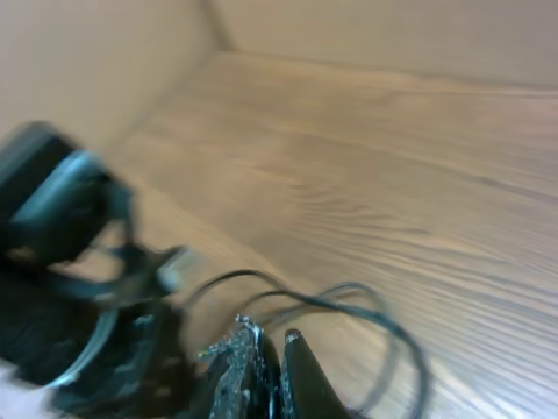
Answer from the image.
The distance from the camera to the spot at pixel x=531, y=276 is 348 mm.
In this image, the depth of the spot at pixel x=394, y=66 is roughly 609 mm.
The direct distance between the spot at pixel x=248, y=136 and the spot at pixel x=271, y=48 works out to 244 mm.
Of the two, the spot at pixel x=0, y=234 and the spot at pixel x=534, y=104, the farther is the spot at pixel x=534, y=104.
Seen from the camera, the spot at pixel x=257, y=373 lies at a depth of 70 mm.
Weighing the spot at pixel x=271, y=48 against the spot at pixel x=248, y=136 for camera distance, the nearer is the spot at pixel x=248, y=136.
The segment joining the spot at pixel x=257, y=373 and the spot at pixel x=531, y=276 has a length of 368 mm.
